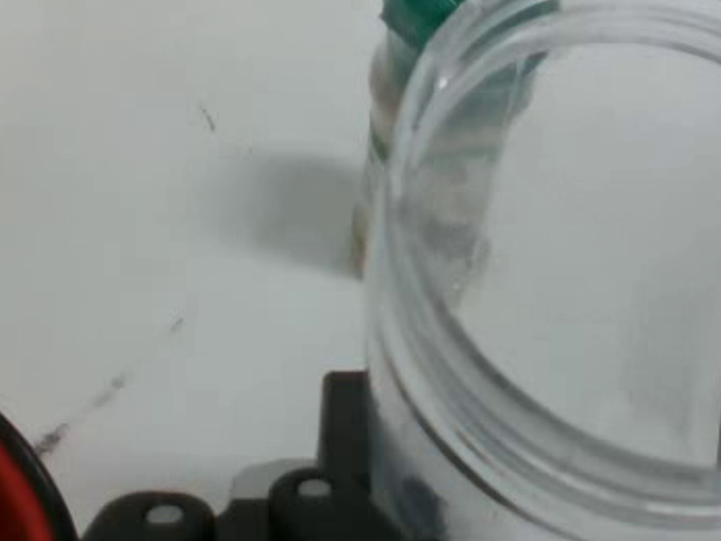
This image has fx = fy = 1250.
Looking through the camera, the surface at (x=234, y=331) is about 34.3 cm away.
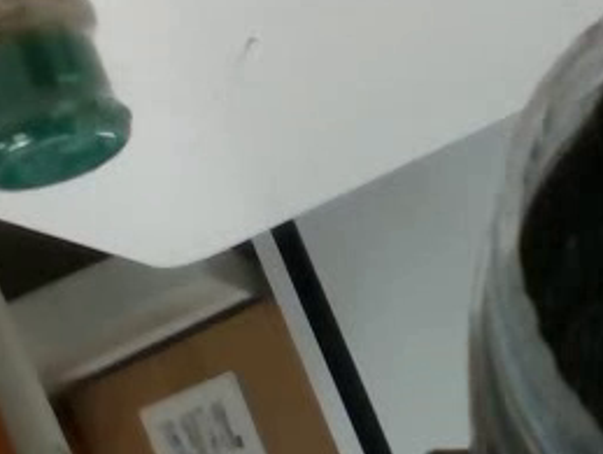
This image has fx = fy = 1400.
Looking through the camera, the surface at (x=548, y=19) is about 68.0 cm away.
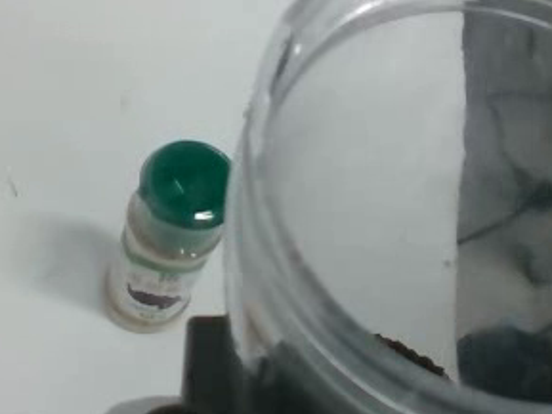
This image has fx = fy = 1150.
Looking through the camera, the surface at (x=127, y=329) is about 49.2 cm away.
